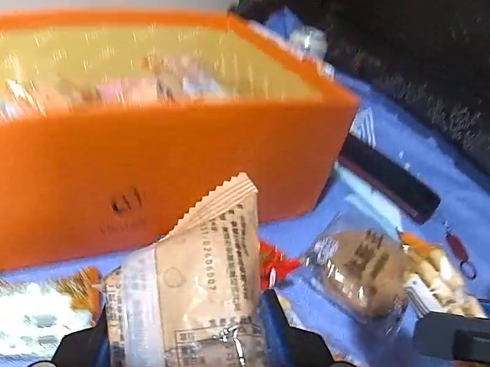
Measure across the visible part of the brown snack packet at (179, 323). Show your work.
Physical size ≈ 4.0 cm
Edge pixels: (109, 332), (256, 314)
Size in pixels = √((256 - 109)² + (332 - 314)²) = 148 px
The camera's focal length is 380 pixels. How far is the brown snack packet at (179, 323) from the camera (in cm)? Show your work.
Distance from the camera = focal length × physical size / size in pixels = 380 × 4.0 / 148 = 10.3 cm
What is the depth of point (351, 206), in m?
0.33
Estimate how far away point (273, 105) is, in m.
0.22
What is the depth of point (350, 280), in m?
0.25
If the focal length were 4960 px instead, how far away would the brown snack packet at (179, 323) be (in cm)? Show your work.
Distance from the camera = focal length × physical size / size in pixels = 4960 × 4.0 / 148 = 134.1 cm
